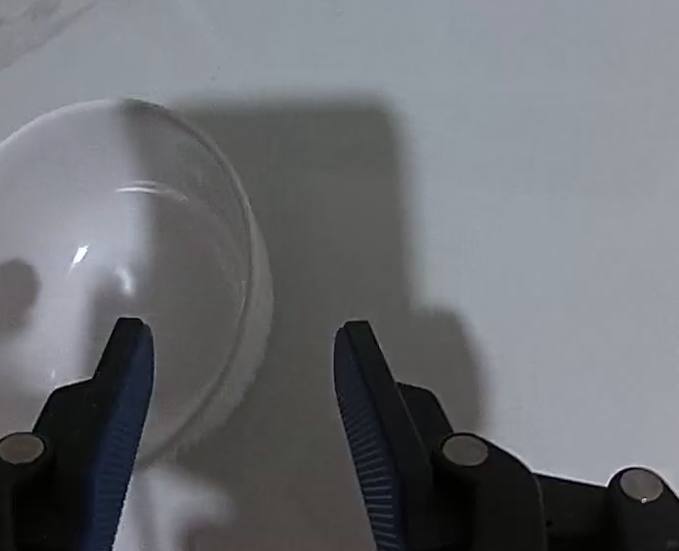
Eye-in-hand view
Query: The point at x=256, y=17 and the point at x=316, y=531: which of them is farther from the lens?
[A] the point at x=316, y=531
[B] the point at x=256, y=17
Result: B
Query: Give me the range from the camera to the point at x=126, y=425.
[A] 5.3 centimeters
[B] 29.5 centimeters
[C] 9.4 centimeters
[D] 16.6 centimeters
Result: C
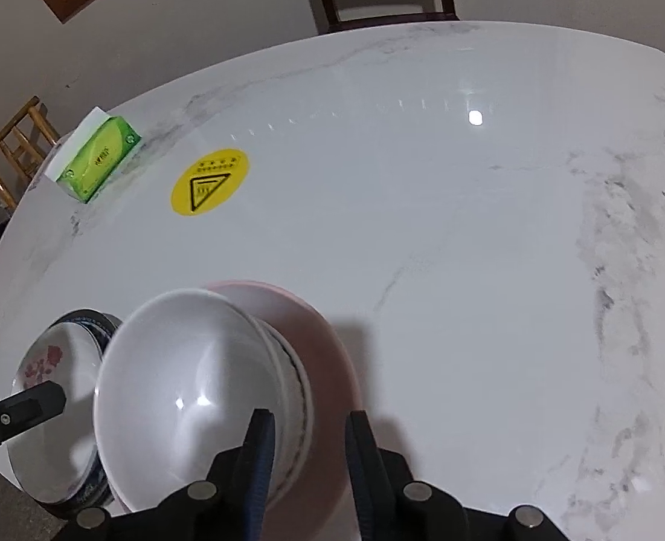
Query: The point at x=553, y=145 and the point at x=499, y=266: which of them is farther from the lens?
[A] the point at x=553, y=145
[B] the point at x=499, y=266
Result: A
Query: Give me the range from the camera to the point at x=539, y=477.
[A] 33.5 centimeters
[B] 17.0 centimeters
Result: B
